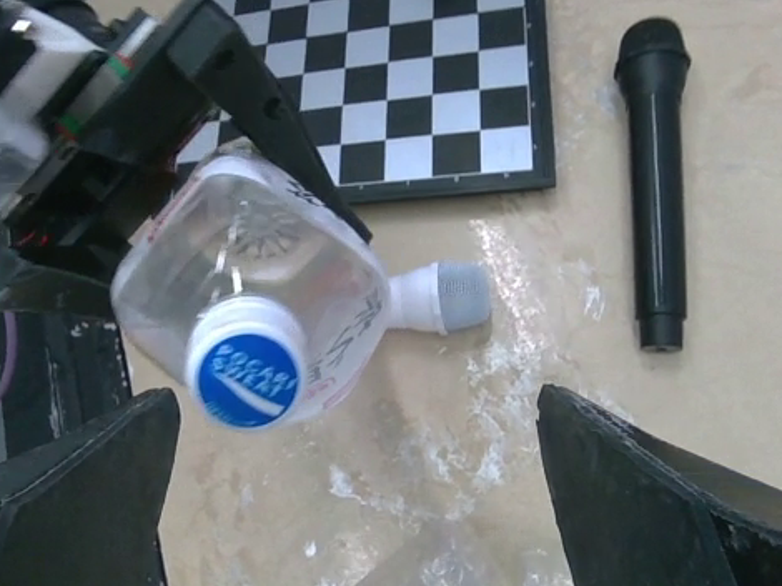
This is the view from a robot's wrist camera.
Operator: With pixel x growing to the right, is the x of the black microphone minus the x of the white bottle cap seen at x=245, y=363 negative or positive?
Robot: positive
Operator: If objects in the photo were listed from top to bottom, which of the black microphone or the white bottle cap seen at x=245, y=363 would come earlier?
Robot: the black microphone
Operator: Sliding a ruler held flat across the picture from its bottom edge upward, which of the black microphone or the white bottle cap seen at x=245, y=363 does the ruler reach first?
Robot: the white bottle cap
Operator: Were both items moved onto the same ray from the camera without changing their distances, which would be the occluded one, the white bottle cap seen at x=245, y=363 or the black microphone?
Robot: the black microphone
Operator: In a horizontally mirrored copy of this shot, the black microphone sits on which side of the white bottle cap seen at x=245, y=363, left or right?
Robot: left
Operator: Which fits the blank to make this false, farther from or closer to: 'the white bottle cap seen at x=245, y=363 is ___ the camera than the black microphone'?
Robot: farther from
